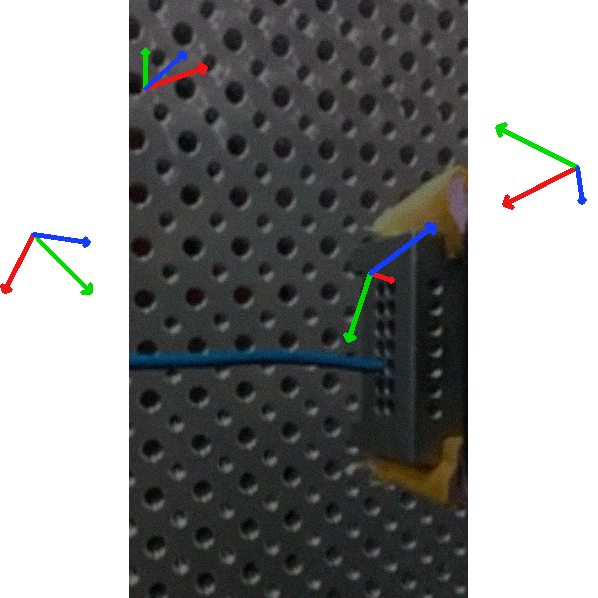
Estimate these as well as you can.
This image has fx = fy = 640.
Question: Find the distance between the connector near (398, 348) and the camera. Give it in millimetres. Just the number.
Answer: 115

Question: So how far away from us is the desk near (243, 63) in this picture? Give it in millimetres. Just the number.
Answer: 269

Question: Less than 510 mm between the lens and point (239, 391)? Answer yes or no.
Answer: Yes.

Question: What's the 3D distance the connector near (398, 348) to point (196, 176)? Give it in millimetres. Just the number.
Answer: 168

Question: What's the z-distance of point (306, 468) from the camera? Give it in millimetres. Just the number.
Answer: 282

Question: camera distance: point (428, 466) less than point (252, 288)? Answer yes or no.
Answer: Yes.

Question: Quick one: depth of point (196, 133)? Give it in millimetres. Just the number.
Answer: 262

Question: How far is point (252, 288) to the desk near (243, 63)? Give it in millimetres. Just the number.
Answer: 90

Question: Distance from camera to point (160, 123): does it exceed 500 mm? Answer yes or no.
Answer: No.

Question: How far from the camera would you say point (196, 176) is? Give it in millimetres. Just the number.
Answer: 262

